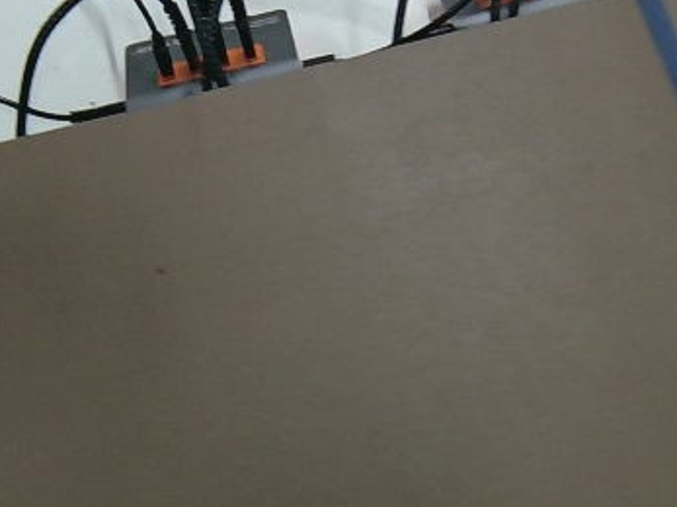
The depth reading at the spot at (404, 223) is 35.6 cm.
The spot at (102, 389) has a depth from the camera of 32.6 cm.
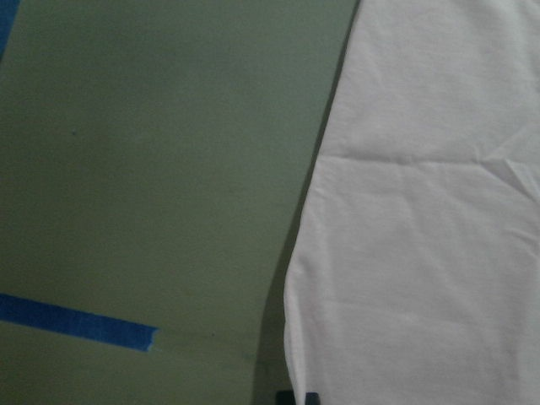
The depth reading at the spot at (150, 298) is 15.6 cm.
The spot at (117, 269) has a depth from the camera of 15.6 cm.
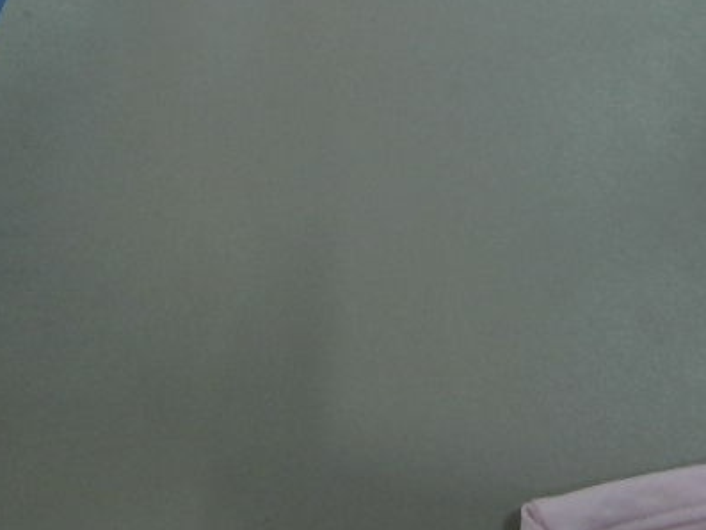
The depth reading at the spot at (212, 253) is 26.3 cm.
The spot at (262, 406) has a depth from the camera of 24.7 cm.
